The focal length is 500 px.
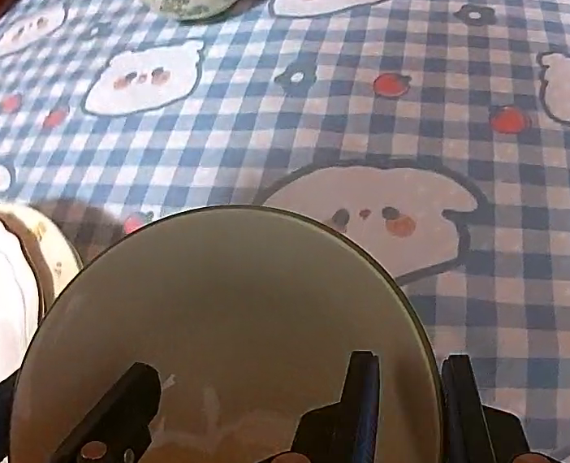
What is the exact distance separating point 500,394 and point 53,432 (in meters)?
0.181

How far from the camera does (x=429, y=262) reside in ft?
0.785

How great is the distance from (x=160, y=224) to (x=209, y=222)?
0.055ft

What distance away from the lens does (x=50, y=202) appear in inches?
12.67

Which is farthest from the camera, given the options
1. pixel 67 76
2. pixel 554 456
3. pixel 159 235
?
pixel 67 76

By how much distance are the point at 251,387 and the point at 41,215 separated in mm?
177

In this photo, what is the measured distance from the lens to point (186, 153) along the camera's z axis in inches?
12.30

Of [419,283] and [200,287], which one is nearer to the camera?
[200,287]

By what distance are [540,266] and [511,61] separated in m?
0.155

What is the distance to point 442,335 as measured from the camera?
0.220 meters

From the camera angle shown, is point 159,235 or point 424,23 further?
point 424,23

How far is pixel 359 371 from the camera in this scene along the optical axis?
0.104 metres

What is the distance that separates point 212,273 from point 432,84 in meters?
0.216

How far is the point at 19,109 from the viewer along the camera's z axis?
0.392 m

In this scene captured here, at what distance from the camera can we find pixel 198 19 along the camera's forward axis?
1.207 feet

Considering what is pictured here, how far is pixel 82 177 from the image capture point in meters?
0.325

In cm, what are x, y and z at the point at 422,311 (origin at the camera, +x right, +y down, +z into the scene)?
(6.4, 3.8, 22.8)

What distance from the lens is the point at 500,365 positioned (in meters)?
0.206

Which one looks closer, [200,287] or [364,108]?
[200,287]

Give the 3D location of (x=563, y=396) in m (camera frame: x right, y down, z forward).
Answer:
(0.123, 0.076, 0.191)

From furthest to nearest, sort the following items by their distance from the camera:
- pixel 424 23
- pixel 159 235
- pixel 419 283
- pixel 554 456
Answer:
pixel 424 23, pixel 419 283, pixel 554 456, pixel 159 235

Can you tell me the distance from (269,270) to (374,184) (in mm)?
141

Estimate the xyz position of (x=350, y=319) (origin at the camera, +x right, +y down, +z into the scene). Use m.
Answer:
(0.017, 0.023, 0.129)
